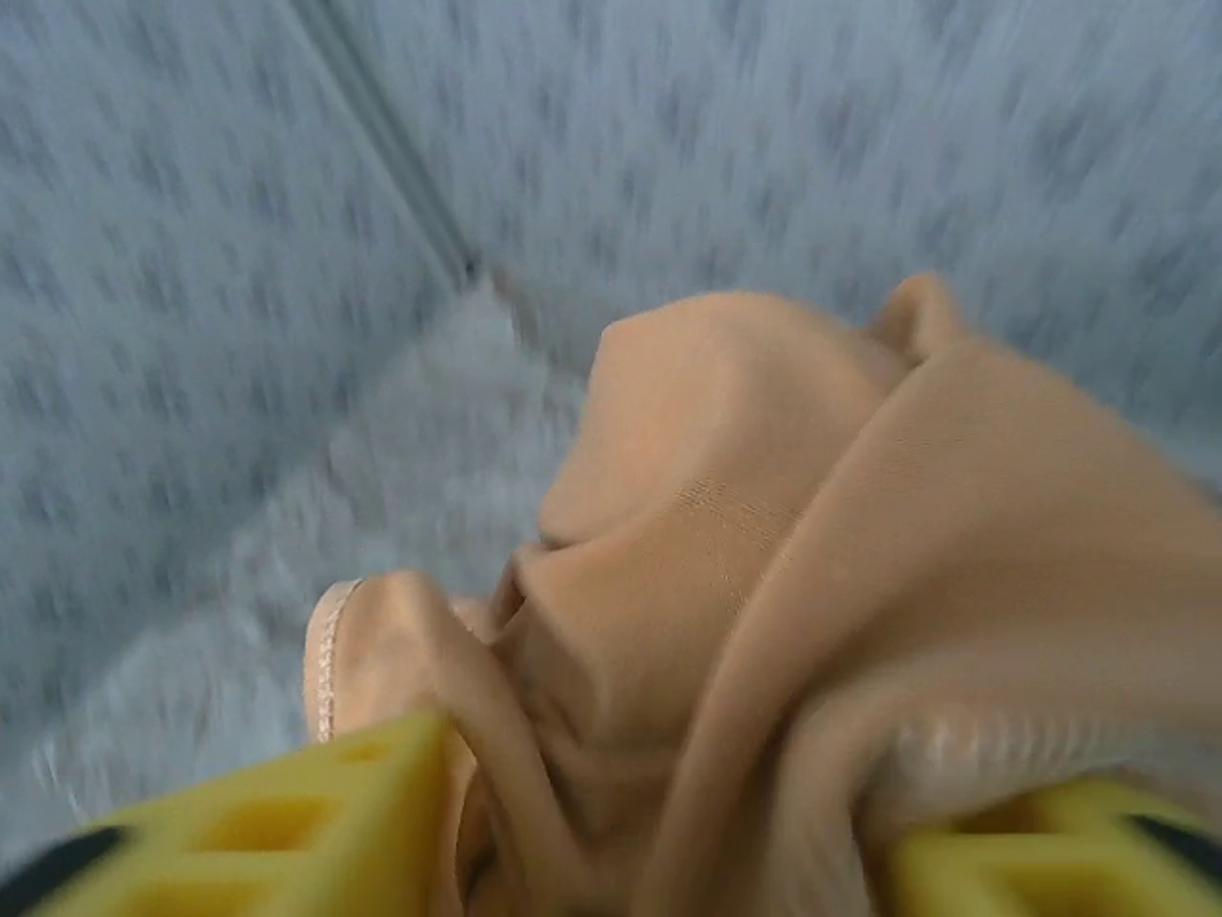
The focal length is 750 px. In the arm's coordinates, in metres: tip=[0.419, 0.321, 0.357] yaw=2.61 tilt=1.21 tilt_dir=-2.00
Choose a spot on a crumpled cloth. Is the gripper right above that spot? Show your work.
Crumpled cloth: at (764, 631)
Where the gripper would land: below the picture
Error right in the picture ~ 0.021 m
Error up in the picture ~ 0.002 m
Picture right, in the arm's axes = (cos(yaw), sin(yaw)) = (cos(2.61), sin(2.61)) = (-0.862, 0.507)
Picture up, in the arm's axes = (-sin(yaw), cos(yaw)) = (-0.507, -0.862)
Move = error right * picture right + error up * picture up = 0.021 * (-0.862, 0.507) + 0.002 * (-0.507, -0.862) = (-0.019, 0.009) m
Goal = tip + move = (0.419, 0.321) + (-0.019, 0.009) = (0.400, 0.330) m
Length of the move = sqrt((-0.019)**2 + 0.009**2) = 0.021 m
Lined up (within 0.02 m)? 0.021 >= 0.02, so no
